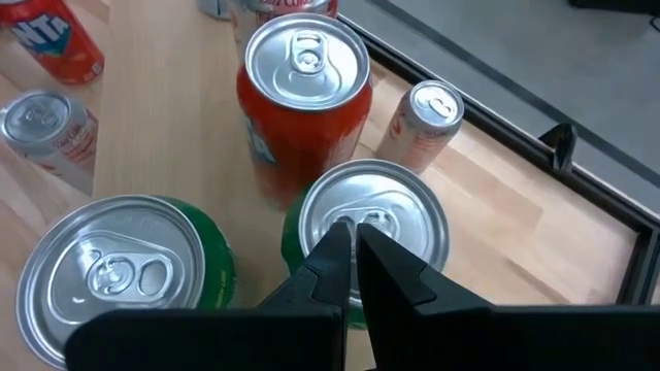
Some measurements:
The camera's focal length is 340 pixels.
depth from camera for the point at (199, 18)
(A) 83.4 centimeters (B) 50.6 centimeters (C) 30.7 centimeters
(C) 30.7 centimeters
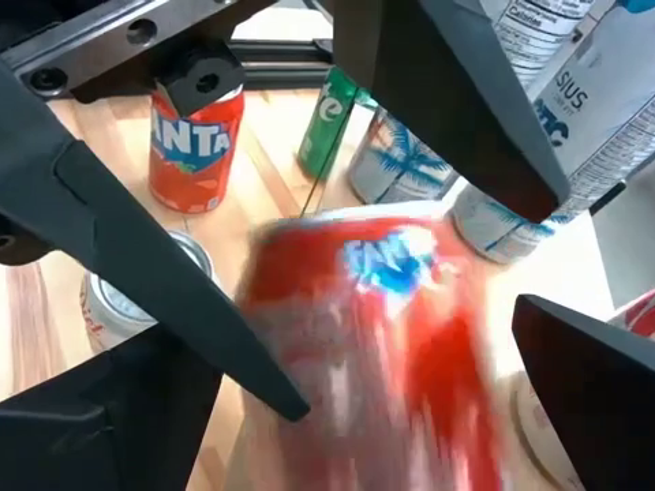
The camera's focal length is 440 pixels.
depth from camera for the point at (592, 468)
(A) 14.8 centimeters (B) 7.9 centimeters
(B) 7.9 centimeters
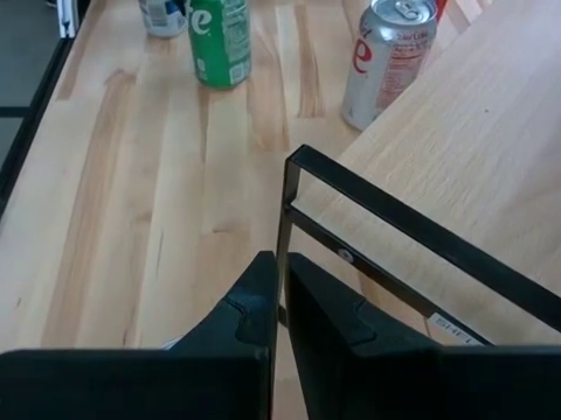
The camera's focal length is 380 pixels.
depth from camera for the point at (369, 221)
(A) 1.8 centimeters (B) 17.5 centimeters (C) 3.8 centimeters (D) 8.2 centimeters
(B) 17.5 centimeters
